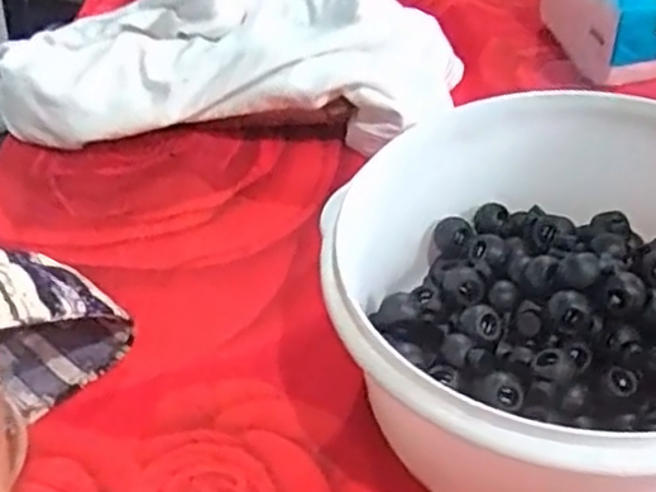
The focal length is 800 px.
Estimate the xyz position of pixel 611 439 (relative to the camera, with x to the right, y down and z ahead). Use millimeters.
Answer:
(70, 48, 189)

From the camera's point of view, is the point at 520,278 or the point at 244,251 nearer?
the point at 520,278

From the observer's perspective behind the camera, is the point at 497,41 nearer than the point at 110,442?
No

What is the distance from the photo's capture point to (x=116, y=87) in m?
0.414

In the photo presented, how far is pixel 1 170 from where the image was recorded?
1.360ft

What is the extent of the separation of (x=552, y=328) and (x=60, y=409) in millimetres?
183

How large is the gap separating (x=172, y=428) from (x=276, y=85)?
18.0 cm

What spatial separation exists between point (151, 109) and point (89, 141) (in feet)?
0.117

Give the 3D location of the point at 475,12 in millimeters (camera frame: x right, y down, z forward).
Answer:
(94, -147, 505)

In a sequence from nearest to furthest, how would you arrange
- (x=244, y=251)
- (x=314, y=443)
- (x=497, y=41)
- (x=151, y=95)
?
(x=314, y=443), (x=244, y=251), (x=151, y=95), (x=497, y=41)

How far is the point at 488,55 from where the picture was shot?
1.541 feet

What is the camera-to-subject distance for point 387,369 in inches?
8.57

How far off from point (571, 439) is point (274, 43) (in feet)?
0.915

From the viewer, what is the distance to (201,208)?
39.2 cm

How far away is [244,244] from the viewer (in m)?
0.373

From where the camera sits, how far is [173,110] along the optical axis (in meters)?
0.408

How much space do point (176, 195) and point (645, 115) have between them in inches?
8.61

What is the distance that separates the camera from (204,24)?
1.418ft

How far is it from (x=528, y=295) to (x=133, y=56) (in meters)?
0.249

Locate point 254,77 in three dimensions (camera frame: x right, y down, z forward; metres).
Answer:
(-0.036, -0.083, 0.403)

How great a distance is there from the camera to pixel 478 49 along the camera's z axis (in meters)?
0.474

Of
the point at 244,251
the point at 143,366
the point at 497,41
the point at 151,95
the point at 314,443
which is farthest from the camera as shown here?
the point at 497,41

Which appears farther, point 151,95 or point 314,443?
point 151,95
